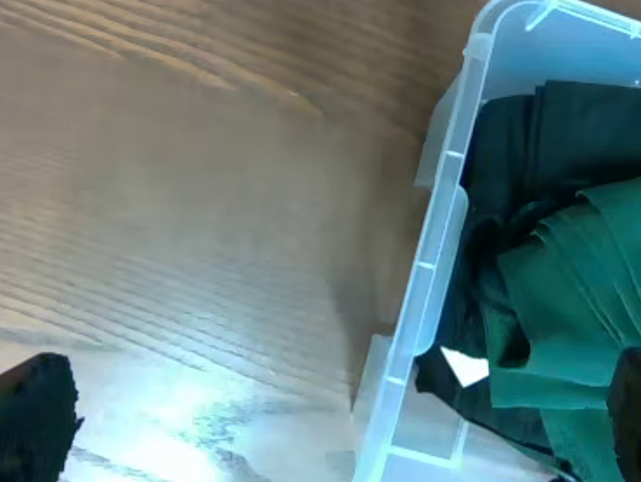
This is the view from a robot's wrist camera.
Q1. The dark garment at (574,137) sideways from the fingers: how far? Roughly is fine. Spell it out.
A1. Five inches right

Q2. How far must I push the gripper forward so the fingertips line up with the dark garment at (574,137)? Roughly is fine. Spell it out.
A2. Eight inches

